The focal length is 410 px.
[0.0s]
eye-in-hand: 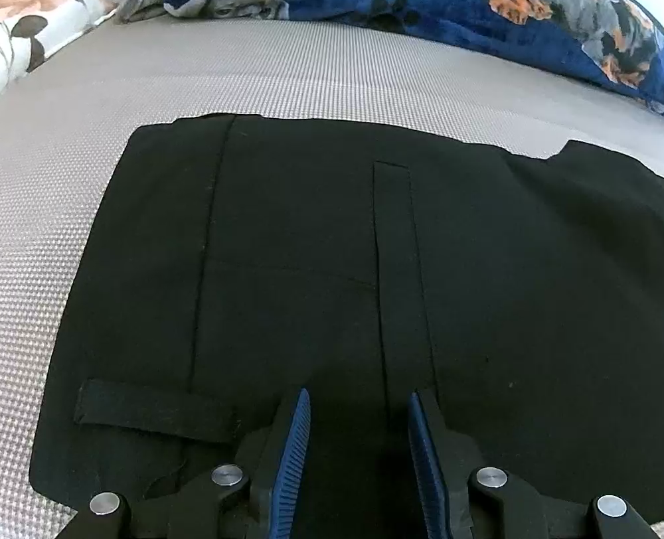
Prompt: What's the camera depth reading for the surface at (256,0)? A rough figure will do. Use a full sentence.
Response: In camera coordinates, the surface at (256,0) has a depth of 0.37 metres.

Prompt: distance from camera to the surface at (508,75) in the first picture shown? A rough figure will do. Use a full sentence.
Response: The surface at (508,75) in the first picture shown appears at a camera distance of 0.38 metres.

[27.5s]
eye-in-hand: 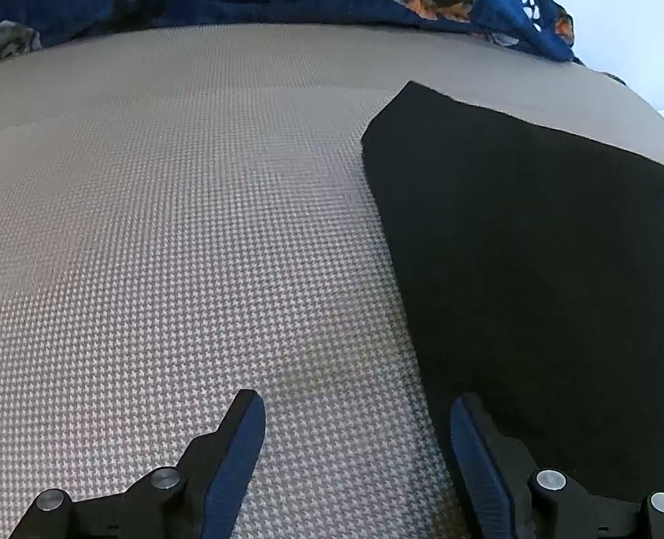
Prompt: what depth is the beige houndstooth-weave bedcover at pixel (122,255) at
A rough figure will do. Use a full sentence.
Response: The range from the camera to the beige houndstooth-weave bedcover at pixel (122,255) is 0.16 metres.

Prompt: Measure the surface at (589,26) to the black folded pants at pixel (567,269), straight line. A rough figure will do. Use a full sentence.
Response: The vector from the surface at (589,26) to the black folded pants at pixel (567,269) has a length of 0.71 metres.

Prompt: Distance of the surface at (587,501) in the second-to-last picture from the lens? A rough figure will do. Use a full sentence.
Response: The depth of the surface at (587,501) in the second-to-last picture is 0.10 metres.

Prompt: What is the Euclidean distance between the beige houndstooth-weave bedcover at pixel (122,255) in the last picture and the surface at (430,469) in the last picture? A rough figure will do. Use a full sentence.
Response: The surface at (430,469) in the last picture lies at a distance from the beige houndstooth-weave bedcover at pixel (122,255) in the last picture of about 0.15 metres.

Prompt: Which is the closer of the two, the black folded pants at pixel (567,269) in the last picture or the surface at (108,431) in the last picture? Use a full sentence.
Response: Of the black folded pants at pixel (567,269) in the last picture and the surface at (108,431) in the last picture, nearest the camera position is the surface at (108,431) in the last picture.

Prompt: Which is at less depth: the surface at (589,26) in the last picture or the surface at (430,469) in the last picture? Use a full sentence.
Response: Of the two, the surface at (589,26) in the last picture and the surface at (430,469) in the last picture, the one nearest the camera is the surface at (430,469) in the last picture.

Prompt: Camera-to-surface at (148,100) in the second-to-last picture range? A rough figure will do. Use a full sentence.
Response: The distance between the lens and the surface at (148,100) in the second-to-last picture is 0.26 metres.

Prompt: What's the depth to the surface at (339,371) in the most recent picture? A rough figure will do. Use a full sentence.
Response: The surface at (339,371) in the most recent picture appears at a camera distance of 0.15 metres.

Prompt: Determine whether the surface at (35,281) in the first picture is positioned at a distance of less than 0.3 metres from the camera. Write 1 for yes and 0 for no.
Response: 1

